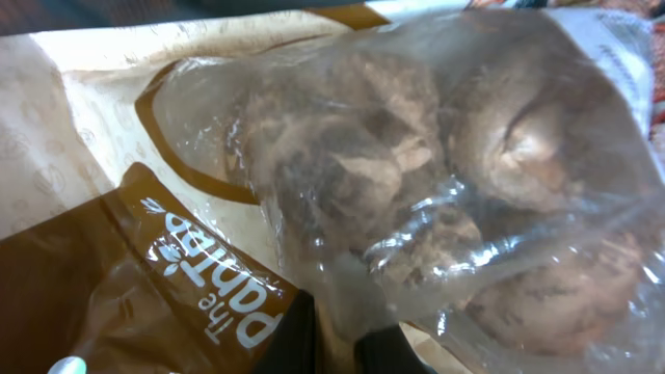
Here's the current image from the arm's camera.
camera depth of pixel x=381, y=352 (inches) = 2.4
